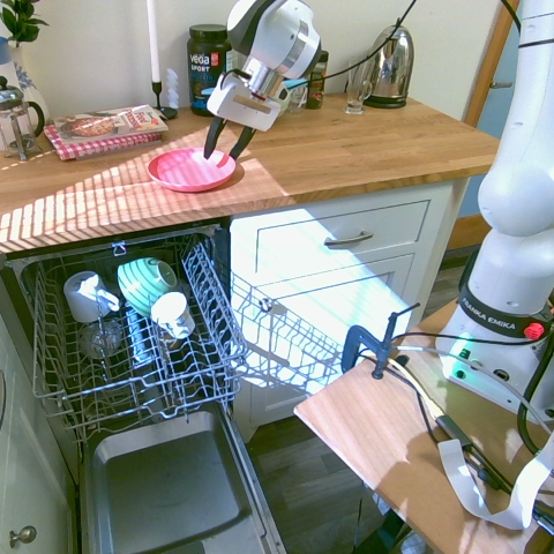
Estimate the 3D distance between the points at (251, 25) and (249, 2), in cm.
3.5
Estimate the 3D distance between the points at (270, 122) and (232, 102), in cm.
15.3
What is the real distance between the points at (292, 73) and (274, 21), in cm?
9.8
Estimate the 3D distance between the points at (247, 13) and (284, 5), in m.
0.14
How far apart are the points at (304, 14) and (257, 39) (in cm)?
12.5
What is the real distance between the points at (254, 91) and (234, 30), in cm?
16.4
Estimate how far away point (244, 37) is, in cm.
78.8
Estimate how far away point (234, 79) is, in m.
0.90
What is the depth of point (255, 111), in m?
0.99
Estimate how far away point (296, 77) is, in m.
0.86
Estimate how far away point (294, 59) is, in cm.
82.1
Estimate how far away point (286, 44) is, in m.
0.80
